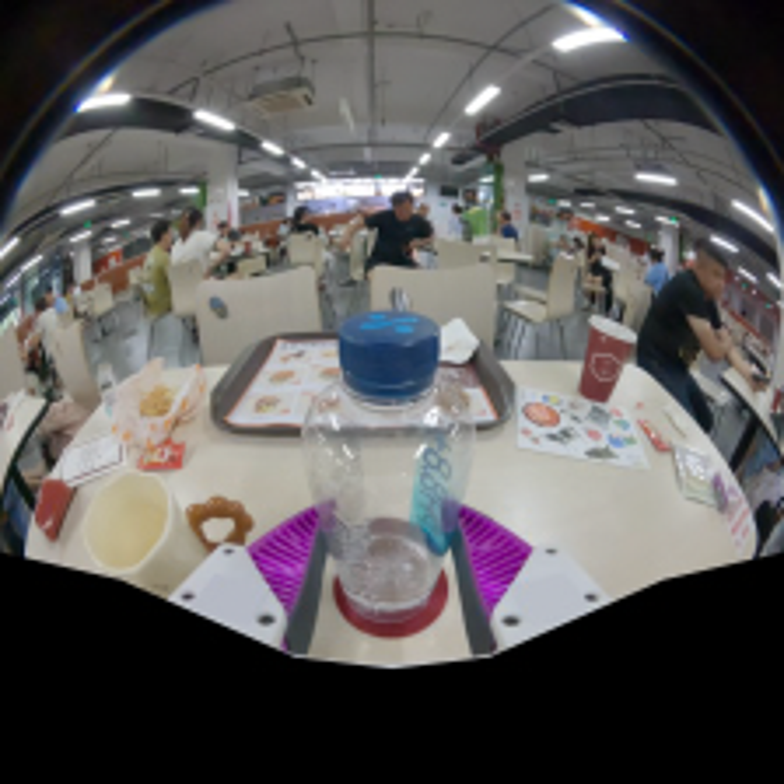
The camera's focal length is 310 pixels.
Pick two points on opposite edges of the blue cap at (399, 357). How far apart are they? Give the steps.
Actual size ≈ 2.7 cm
Opposite edges: (341, 357), (439, 357)
Size in the image = 439 - 341 = 98 px
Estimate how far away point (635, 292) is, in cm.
215.3
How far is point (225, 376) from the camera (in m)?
0.43
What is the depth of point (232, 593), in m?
0.06
